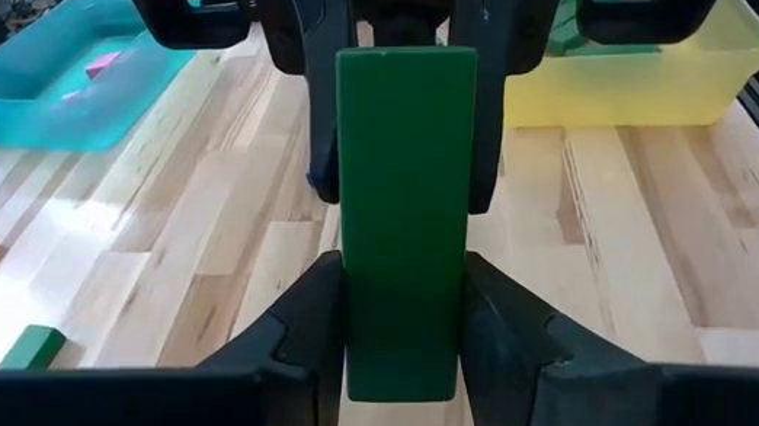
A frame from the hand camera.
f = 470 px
Q: is the yellow tray @ (676, 85) left or right of the green block @ (404, 83) in this picture? Format: JSON
A: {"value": "right"}
Q: Assess: is the green block @ (404, 83) too wide for a finger spread of 1 cm? Format: JSON
A: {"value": true}
Q: Relative to the camera, is the yellow tray @ (676, 85) closer or farther than the green block @ (404, 83)? Format: JSON
A: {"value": "farther"}
